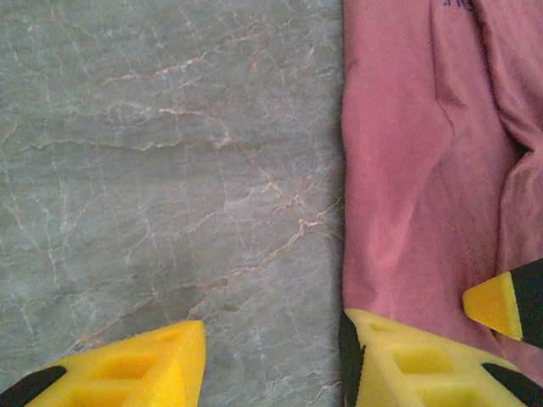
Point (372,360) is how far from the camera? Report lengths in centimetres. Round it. 7 centimetres
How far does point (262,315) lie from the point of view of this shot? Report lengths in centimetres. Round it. 18 centimetres
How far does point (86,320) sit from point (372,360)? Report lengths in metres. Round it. 0.14 metres
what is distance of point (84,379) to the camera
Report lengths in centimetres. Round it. 6 centimetres
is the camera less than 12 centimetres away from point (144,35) no
